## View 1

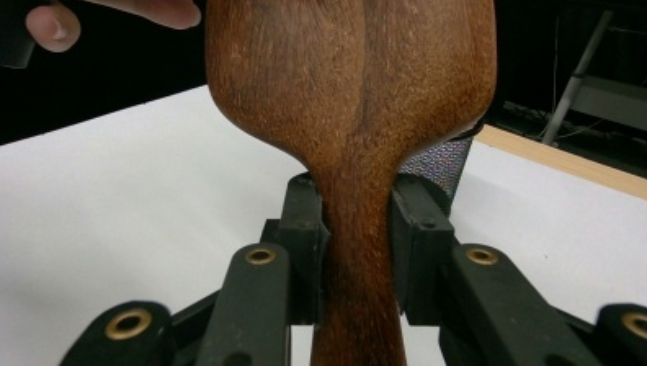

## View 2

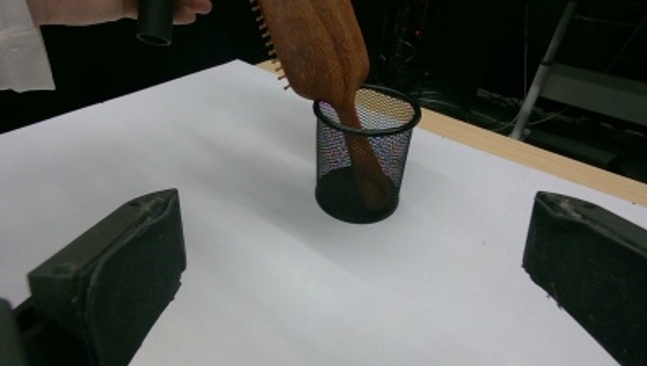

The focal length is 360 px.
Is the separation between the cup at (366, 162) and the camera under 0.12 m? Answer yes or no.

no

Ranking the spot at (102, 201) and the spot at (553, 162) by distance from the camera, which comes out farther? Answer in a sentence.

Between the spot at (553, 162) and the spot at (102, 201), the one that lies farther from the camera is the spot at (553, 162).

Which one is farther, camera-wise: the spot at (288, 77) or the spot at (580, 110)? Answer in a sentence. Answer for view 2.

Seen from the camera, of the spot at (288, 77) and the spot at (580, 110) the further one is the spot at (580, 110).

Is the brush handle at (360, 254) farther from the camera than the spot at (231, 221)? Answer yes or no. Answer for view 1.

no

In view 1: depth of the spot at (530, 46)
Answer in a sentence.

The spot at (530, 46) is at a depth of 1.611 m.

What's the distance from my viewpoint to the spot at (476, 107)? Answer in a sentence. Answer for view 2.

The estimated depth of the spot at (476, 107) from the camera is 1.877 m.

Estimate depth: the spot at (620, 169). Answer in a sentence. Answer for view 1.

The distance from the camera to the spot at (620, 169) is 1.539 m.

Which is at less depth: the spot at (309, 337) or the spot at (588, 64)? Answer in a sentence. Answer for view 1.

Between the spot at (309, 337) and the spot at (588, 64), the one closer to the camera is the spot at (309, 337).

